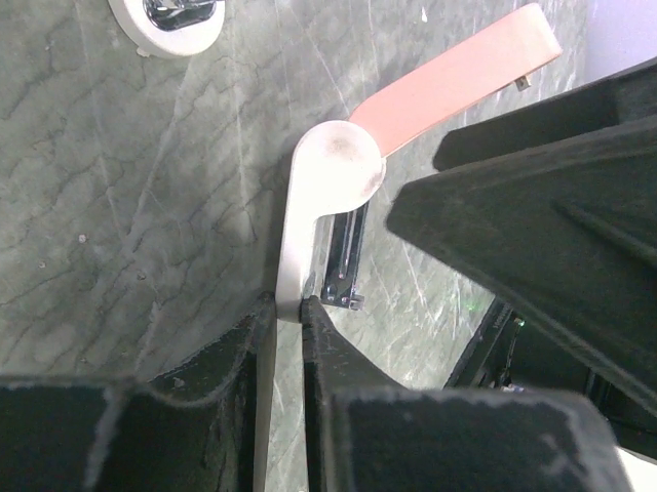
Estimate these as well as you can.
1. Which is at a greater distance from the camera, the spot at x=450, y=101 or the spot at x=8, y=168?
spot at x=450, y=101
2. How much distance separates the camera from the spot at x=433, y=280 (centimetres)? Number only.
25.1
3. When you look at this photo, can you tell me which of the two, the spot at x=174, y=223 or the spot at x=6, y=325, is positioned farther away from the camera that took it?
spot at x=174, y=223
